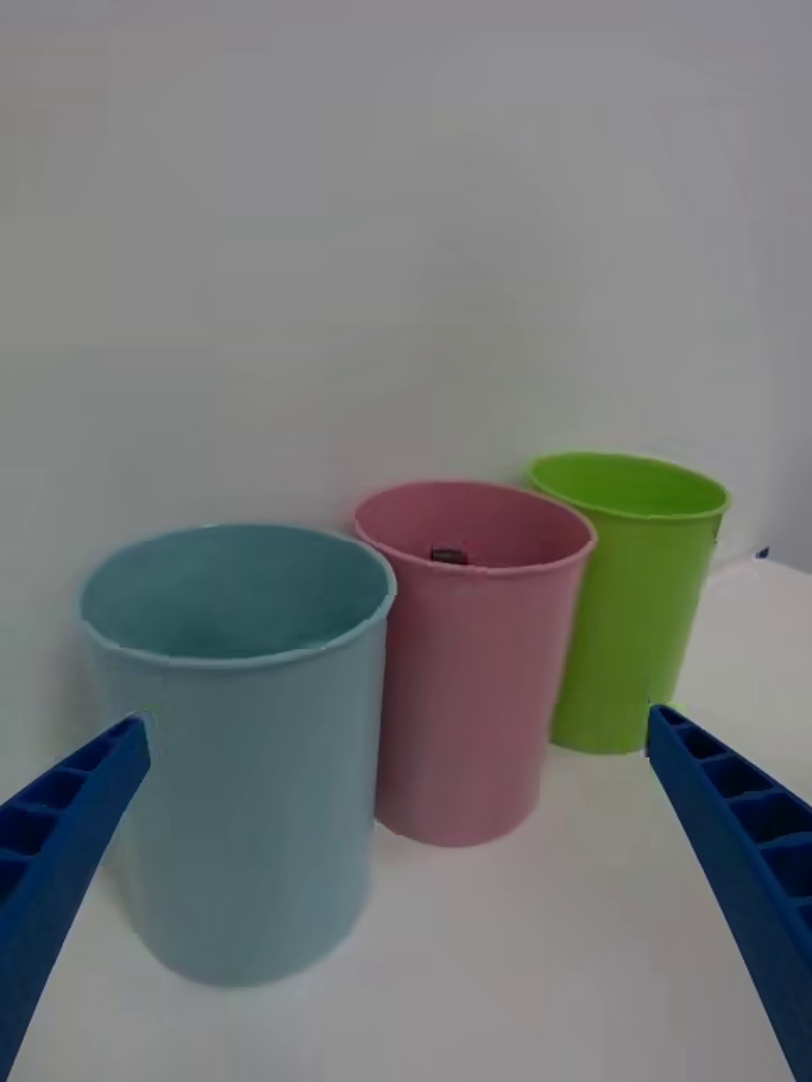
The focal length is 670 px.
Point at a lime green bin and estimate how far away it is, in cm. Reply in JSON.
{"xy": [641, 592], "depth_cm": 50.3}
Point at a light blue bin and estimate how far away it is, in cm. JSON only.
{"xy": [257, 688], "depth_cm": 28.7}
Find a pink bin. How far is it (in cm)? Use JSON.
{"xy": [472, 678], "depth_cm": 40.7}
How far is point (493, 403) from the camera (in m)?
0.55
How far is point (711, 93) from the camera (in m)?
0.58
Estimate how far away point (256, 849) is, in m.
0.33
